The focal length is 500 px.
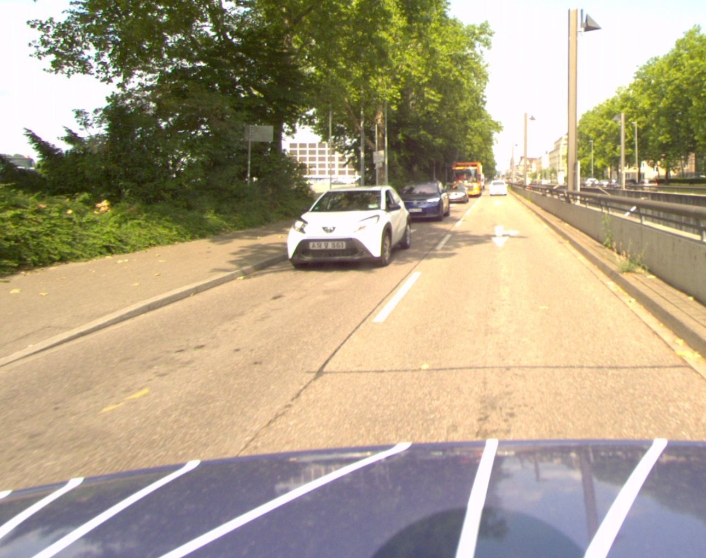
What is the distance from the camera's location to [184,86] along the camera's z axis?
1425 cm

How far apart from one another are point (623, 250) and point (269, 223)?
12629mm

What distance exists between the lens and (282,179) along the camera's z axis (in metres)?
19.9

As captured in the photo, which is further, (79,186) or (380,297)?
(79,186)

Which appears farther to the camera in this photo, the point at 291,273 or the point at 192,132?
the point at 192,132

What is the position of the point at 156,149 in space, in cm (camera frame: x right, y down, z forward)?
(-467, -334, 1400)

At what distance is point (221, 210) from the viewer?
1608cm

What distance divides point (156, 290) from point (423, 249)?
597cm

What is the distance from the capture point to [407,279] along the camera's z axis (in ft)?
28.7

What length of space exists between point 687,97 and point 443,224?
143 ft

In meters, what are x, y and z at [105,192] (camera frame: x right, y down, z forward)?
(-5.22, -2.06, 12.92)

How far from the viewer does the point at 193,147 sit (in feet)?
54.4

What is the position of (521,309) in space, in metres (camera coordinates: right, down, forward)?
(2.18, 0.43, 6.25)

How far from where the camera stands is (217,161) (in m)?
16.1

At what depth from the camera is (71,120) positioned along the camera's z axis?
12357 millimetres

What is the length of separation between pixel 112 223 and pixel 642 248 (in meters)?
10.5

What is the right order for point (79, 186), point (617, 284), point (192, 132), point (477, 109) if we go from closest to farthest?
point (617, 284)
point (79, 186)
point (192, 132)
point (477, 109)

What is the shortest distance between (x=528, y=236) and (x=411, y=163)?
31.6m

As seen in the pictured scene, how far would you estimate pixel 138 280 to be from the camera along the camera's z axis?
9.46 m

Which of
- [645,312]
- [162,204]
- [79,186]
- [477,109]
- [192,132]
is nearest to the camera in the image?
[645,312]

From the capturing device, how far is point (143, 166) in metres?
13.9

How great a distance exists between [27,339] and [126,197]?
7.17 meters
